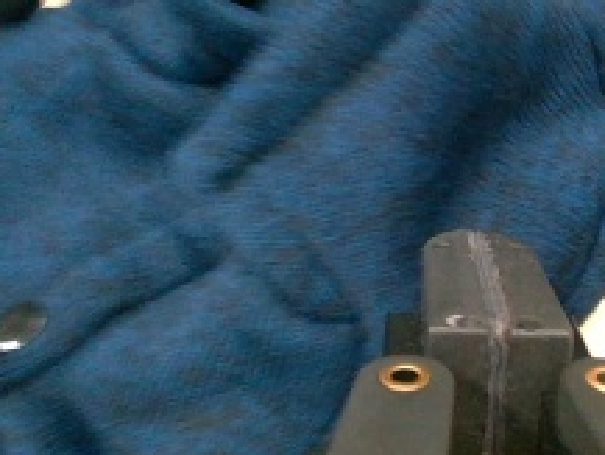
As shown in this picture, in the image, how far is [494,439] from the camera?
0.075 m

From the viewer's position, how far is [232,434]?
0.125 meters

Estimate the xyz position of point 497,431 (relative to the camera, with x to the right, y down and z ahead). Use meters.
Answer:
(0.025, 0.026, 0.075)

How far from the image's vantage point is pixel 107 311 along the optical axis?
0.155m

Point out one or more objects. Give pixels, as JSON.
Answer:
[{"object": "dark button", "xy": [15, 325]}, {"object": "knit", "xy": [171, 180]}]

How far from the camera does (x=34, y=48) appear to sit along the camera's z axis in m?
0.193

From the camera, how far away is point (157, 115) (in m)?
0.185

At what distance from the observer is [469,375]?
2.95 inches

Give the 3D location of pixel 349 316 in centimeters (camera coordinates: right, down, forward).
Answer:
(1.2, 2.1, 14.2)

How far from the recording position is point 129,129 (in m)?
0.187

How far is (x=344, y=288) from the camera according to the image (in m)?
0.144
